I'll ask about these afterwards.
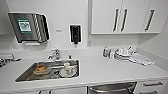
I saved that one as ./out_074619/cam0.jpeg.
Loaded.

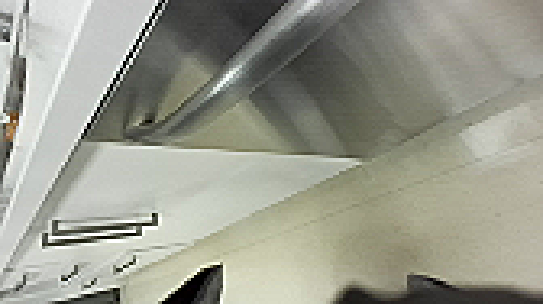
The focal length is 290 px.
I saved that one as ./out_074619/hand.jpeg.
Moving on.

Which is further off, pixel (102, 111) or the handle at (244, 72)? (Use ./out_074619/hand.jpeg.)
pixel (102, 111)
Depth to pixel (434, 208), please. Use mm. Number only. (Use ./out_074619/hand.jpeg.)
807
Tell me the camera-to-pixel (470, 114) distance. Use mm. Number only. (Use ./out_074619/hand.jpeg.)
770
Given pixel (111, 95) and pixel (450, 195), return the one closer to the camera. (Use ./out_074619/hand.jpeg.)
pixel (111, 95)
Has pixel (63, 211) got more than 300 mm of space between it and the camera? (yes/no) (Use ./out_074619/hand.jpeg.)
yes
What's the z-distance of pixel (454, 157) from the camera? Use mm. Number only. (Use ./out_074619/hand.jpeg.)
788
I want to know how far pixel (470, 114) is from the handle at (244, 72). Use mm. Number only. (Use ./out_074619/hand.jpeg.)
786
